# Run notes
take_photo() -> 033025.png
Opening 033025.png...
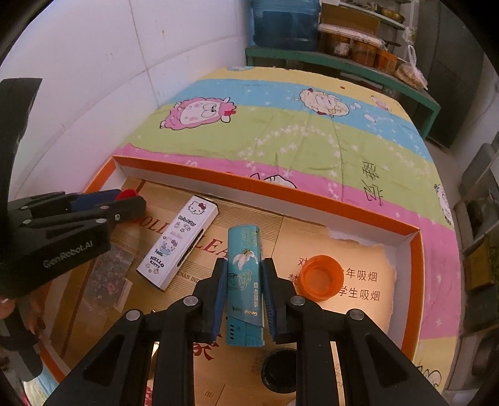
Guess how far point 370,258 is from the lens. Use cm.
Roughly 12.5 cm
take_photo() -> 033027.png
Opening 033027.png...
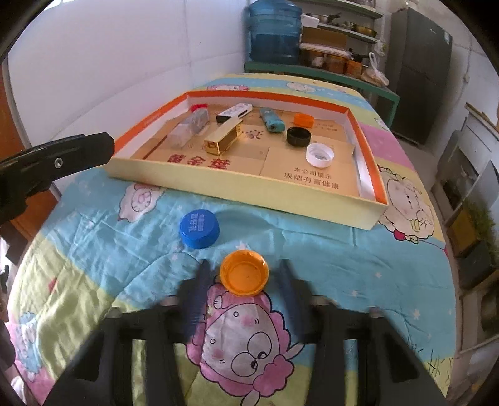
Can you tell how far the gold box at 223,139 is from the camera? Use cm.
Roughly 20.2 cm
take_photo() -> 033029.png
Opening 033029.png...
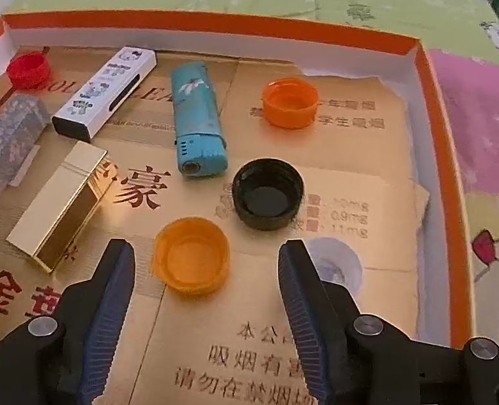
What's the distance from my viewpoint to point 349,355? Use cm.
Roughly 8.0 cm
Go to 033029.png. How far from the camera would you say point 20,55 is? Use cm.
Roughly 25.3 cm
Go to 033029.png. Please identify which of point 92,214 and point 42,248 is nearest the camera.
Point 42,248
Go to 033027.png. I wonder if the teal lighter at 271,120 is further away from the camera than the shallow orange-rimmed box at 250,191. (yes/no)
Yes
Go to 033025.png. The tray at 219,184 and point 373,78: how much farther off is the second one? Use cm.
Roughly 30.0 cm
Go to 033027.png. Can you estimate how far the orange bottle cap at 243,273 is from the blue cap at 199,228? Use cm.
Roughly 4.4 cm
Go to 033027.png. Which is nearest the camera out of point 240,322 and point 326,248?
Point 240,322
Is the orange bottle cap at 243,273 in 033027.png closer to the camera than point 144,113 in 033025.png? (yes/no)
Yes
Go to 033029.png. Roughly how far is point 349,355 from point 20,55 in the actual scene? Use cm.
Roughly 29.9 cm
